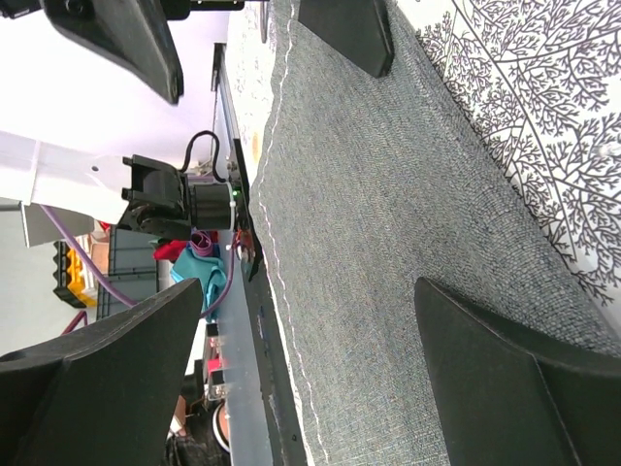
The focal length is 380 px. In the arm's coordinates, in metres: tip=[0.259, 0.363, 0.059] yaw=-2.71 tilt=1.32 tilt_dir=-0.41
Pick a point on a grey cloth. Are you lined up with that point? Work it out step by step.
Grey cloth: at (380, 193)
Spot straight below the gripper: (404, 279)
Error right in the picture ≈ -0.020 m
Error up in the picture ≈ 0.038 m
Picture right, in the arm's axes = (cos(yaw), sin(yaw)) = (cos(-2.71), sin(-2.71)) = (-0.908, -0.418)
Picture up, in the arm's axes = (-sin(yaw), cos(yaw)) = (0.418, -0.908)
Move = error right * picture right + error up * picture up = -0.020 * (-0.908, -0.418) + 0.038 * (0.418, -0.908) = (0.034, -0.026) m
Target = tip + move = (0.259, 0.363) + (0.034, -0.026) = (0.293, 0.337) m
Length of the move = sqrt(0.034^2 + (-0.026)^2) = 0.043 m
Lined up (within 0.02 m)? 0.043 >= 0.02, so no
